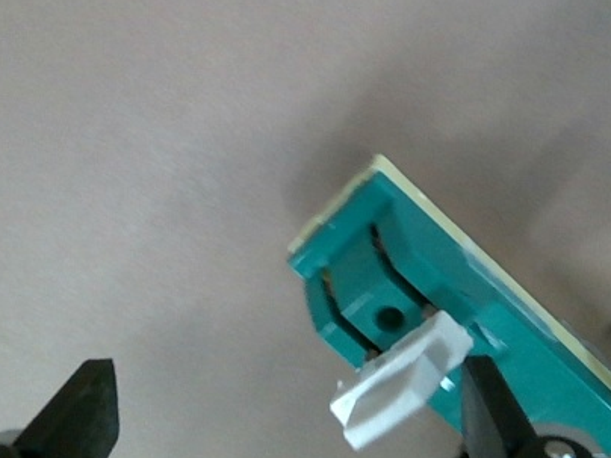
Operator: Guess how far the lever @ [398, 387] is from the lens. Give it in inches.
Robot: 5.7 in
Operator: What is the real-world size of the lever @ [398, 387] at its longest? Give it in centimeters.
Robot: 4.0 cm
